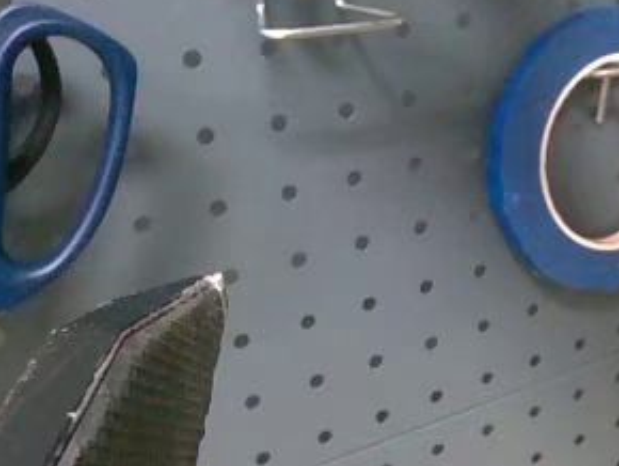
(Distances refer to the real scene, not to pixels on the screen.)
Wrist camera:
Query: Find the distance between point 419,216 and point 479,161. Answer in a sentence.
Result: Taking depth into account, point 419,216 and point 479,161 are 31 millimetres apart.
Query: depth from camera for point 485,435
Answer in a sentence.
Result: The estimated depth of point 485,435 from the camera is 361 millimetres.
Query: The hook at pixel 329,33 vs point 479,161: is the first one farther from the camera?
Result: Nope
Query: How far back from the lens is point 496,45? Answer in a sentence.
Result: The estimated depth of point 496,45 from the camera is 301 millimetres.
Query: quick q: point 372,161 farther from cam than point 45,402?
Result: Yep
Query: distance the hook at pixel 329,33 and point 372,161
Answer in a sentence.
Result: The 3D distance between the hook at pixel 329,33 and point 372,161 comes to 52 millimetres.
